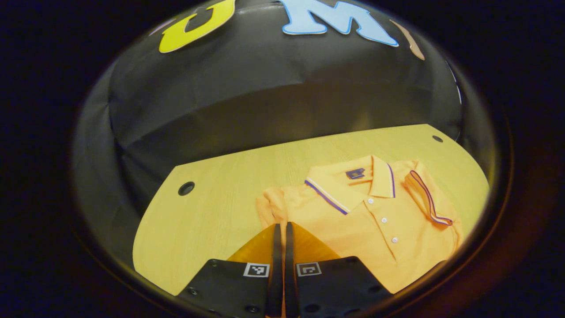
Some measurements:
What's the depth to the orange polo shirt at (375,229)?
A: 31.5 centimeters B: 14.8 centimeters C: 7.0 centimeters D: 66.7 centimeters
B
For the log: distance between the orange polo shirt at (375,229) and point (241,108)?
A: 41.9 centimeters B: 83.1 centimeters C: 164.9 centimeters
A
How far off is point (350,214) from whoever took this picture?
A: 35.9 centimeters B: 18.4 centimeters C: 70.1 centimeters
B
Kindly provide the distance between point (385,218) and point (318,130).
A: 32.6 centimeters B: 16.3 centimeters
A
